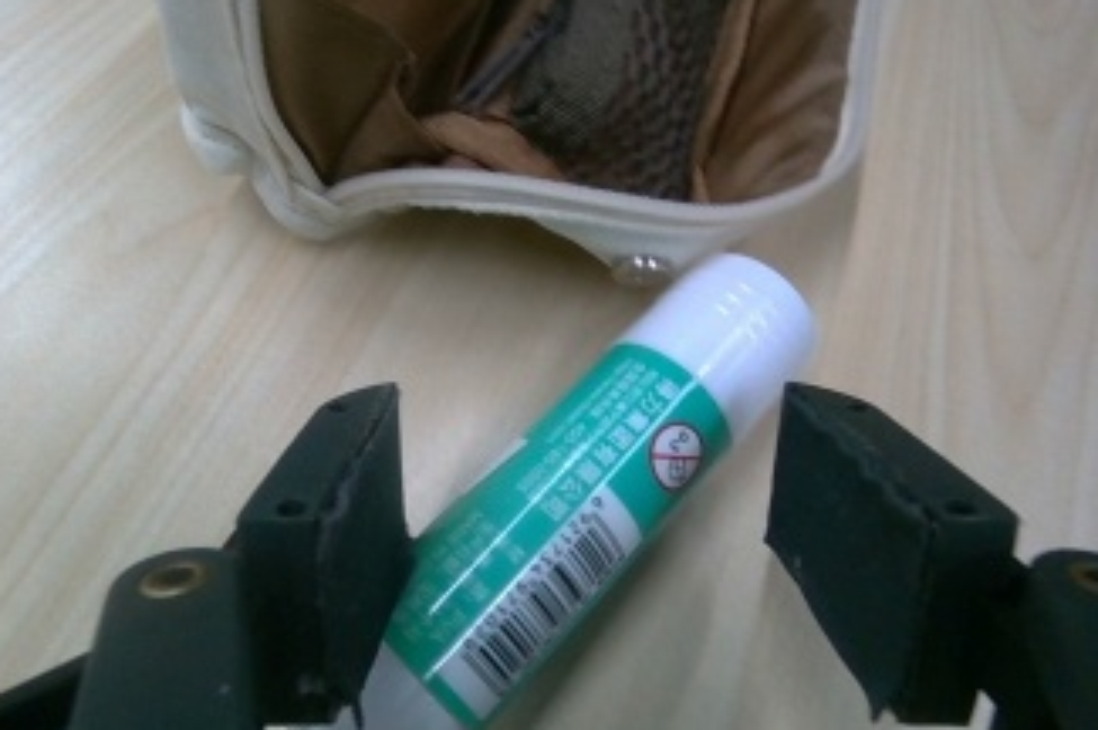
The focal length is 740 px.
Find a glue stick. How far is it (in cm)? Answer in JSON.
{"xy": [596, 495], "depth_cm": 9.5}
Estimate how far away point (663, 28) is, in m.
0.126
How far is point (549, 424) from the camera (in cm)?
10.4
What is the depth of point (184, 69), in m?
0.128
